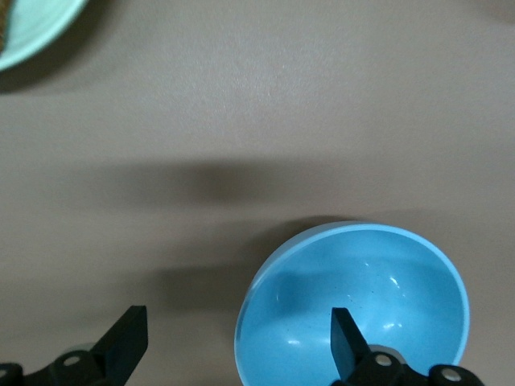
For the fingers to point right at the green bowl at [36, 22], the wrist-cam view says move up.
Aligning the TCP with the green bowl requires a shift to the left.
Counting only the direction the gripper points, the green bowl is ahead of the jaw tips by 1.3 cm.
